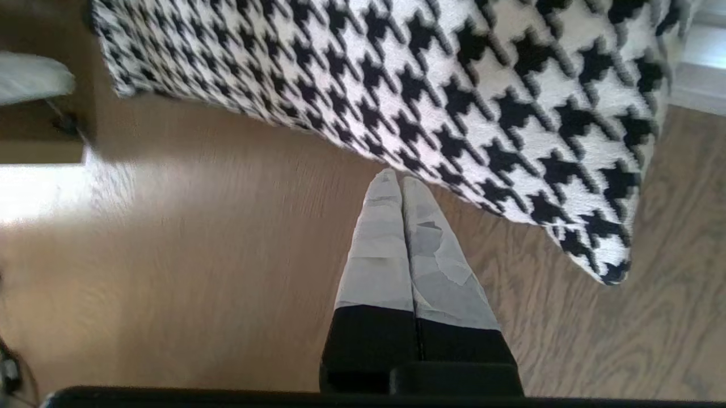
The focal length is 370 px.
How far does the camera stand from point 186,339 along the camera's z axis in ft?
1.91

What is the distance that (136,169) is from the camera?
0.57 metres

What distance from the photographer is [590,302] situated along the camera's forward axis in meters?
0.30

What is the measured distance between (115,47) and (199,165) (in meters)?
0.20

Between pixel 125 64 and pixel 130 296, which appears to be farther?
pixel 130 296

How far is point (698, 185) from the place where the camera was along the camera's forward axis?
25.4cm

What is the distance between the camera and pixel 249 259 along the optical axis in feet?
1.55

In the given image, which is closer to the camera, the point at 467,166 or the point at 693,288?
the point at 467,166

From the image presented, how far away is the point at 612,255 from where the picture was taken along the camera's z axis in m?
0.15

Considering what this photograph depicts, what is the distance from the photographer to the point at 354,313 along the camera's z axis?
0.08 m

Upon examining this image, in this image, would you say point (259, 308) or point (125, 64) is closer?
point (125, 64)

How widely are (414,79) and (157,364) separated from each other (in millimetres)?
715

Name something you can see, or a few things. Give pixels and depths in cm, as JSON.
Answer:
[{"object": "cushion", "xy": [453, 84], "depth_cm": 14.5}]

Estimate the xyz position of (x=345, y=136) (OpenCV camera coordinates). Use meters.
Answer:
(-0.012, -0.038, 0.202)

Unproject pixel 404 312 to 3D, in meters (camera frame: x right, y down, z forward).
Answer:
(0.008, 0.022, 0.076)

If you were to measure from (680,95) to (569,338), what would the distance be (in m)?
0.20

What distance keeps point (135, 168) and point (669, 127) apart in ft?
2.14

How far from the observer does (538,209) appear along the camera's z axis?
0.16 meters
